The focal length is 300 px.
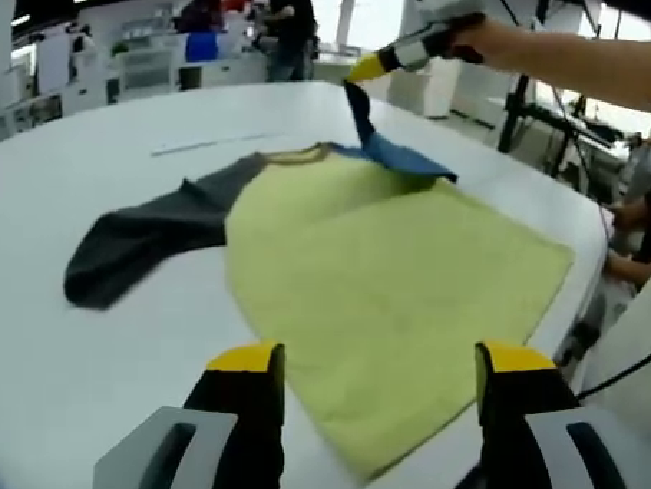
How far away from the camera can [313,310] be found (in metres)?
0.239

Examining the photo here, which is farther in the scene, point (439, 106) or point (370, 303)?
point (439, 106)

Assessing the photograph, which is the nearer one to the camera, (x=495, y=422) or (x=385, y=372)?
(x=495, y=422)

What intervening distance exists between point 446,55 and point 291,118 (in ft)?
1.484

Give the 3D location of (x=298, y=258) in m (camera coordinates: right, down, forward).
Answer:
(-0.025, 0.013, 0.286)

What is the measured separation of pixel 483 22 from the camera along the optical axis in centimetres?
22.9

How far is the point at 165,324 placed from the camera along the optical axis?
213 millimetres

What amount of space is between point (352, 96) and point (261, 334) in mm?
272

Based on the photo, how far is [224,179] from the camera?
1.293 feet

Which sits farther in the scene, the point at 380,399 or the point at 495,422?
the point at 380,399

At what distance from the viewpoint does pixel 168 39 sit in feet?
5.339

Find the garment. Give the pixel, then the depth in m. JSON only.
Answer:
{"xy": [382, 274], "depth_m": 0.277}

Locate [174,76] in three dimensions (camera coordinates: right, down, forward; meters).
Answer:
(-1.172, -1.169, 1.796)

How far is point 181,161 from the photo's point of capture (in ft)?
1.450

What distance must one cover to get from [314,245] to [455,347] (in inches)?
6.41

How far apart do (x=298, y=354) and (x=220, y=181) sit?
10.72 inches

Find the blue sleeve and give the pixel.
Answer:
(389, 145)

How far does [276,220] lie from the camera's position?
331mm

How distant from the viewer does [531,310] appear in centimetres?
24.2
